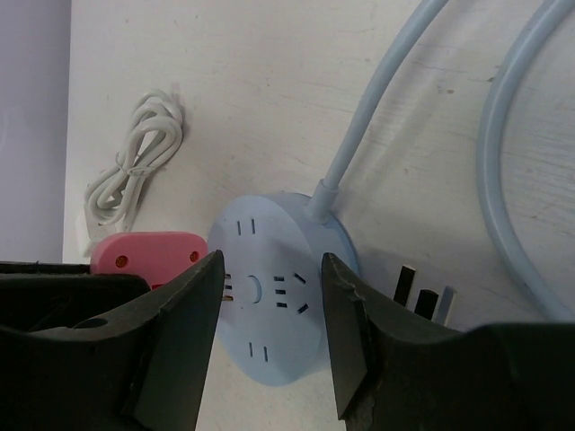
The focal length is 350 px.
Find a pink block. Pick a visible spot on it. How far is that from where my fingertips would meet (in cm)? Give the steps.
Where the fingertips would meet: pixel (272, 260), depth ≈ 14.9 cm
Pink block: pixel (156, 256), depth ≈ 17.1 cm
Ahead = object depth − fingertip depth = 17.1 − 14.9 = 2.2 cm
Right of the fingertips ≈ -5.7 cm
Down from the fingertips ≈ 0.1 cm
Total distance = √(ahead² + right² + down²) = √(2.2² + (-5.7)² + 0.1²) = 6.1 cm
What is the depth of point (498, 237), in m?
0.12
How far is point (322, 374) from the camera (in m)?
0.19
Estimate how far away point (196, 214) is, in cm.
28.5
